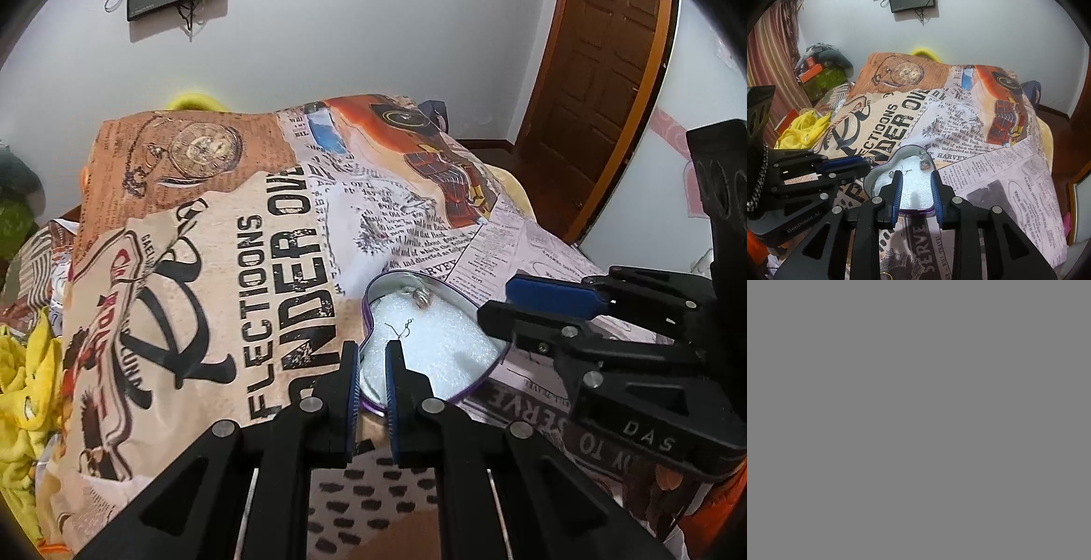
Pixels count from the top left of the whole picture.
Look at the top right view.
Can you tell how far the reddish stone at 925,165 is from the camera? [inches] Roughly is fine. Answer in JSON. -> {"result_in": 7}
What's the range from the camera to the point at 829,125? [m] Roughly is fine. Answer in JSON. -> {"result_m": 0.48}
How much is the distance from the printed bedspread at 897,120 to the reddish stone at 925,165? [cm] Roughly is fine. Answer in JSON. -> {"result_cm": 12}
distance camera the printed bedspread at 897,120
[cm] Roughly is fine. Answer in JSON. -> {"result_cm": 27}
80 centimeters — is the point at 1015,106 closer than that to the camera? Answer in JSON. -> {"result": true}
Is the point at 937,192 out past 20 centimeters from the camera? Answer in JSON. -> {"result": false}
